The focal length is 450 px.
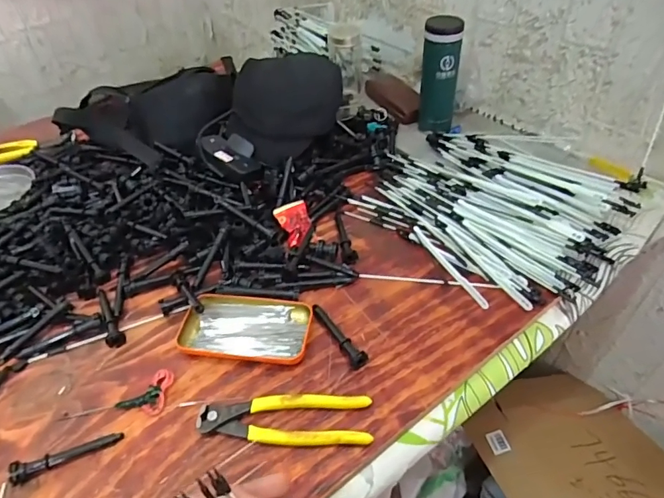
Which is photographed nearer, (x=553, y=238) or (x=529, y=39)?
(x=553, y=238)

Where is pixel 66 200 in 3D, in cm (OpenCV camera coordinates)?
(-40.6, -7.3, 69.3)

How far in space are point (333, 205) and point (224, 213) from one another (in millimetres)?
157

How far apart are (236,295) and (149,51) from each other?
1765 millimetres

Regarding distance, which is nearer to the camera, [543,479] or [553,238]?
[553,238]

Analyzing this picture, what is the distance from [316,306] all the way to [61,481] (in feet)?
0.975

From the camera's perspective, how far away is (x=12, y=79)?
1.591 m

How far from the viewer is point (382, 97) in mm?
904

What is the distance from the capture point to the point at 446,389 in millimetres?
460

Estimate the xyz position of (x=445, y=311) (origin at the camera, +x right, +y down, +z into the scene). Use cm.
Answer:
(13.4, 7.4, 52.8)

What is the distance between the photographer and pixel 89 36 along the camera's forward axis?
5.612 ft

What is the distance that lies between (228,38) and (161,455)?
1546 millimetres

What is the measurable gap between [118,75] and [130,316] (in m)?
1.651

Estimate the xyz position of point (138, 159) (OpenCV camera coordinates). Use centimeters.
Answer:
(-31.4, -14.6, 73.5)

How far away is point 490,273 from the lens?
1.810 ft

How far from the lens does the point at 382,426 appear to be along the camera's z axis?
435 mm

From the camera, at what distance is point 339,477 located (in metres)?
0.405

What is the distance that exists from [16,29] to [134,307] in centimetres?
151.2

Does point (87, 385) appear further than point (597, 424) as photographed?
No

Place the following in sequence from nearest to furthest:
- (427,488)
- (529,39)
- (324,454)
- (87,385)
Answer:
1. (324,454)
2. (87,385)
3. (529,39)
4. (427,488)

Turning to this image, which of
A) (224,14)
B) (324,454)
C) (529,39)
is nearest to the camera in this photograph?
(324,454)

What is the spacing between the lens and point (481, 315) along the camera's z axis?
1.714ft

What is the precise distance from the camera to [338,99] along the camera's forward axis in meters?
0.752
